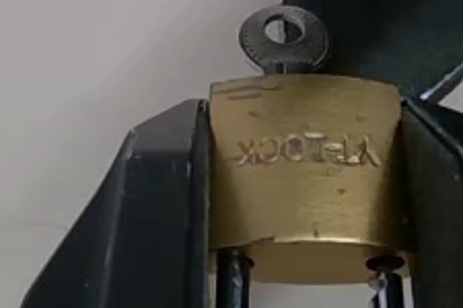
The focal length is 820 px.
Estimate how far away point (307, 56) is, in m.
0.110
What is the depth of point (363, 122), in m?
0.095
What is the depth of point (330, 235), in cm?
8.7
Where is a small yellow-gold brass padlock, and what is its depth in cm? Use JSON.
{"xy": [307, 155], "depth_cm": 9.3}
